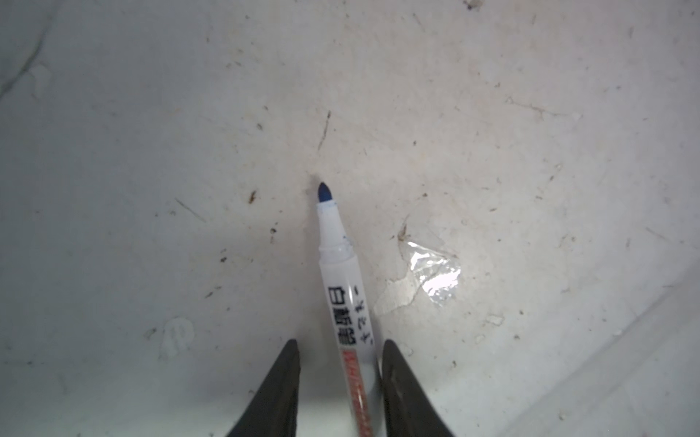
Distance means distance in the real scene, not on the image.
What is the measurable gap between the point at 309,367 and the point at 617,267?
5.22 inches

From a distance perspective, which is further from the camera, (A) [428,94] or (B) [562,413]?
(B) [562,413]

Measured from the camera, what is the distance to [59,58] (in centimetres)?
7.9

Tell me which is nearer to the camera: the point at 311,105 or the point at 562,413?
the point at 311,105

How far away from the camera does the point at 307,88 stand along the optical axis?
85 millimetres

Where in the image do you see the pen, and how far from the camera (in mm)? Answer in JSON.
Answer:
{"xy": [343, 288], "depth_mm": 87}

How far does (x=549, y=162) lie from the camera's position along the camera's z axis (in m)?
0.094

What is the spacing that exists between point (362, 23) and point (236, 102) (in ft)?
0.163

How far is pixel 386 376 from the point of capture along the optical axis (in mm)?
89

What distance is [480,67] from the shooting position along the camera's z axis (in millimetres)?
87

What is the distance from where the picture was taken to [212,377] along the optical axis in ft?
0.318

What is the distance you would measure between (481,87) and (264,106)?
77 mm

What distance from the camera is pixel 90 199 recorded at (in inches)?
3.35

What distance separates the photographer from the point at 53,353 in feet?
0.300

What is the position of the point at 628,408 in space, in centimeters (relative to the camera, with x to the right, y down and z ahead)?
(12.9, 8.2, 11.1)

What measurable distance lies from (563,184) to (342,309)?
0.096 m

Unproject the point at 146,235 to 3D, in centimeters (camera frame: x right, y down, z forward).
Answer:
(-7.0, 0.7, 8.8)
